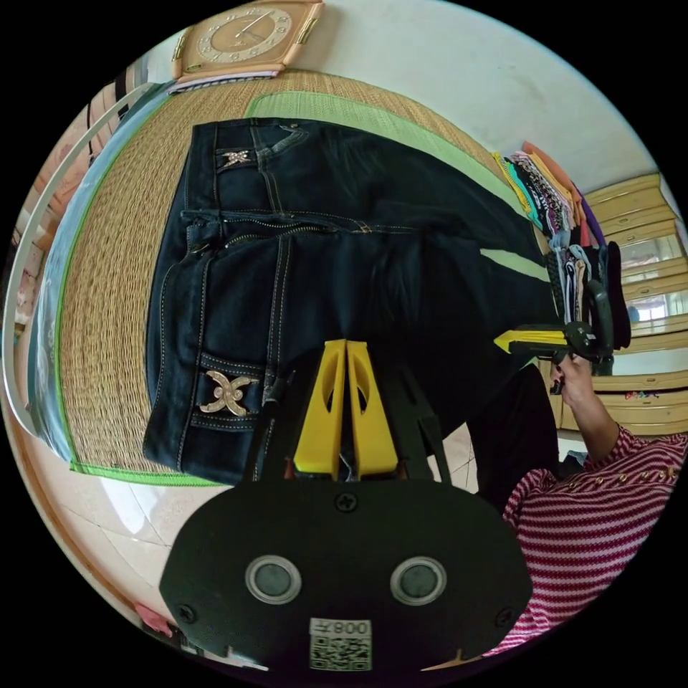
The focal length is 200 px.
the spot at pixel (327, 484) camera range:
5.1 centimeters
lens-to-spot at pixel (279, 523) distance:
4.1 centimeters
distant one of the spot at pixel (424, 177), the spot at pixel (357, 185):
the spot at pixel (424, 177)
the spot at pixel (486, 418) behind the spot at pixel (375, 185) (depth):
18.2 centimeters
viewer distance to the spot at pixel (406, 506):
4.5 centimeters
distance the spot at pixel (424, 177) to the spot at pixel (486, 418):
58.8 centimeters
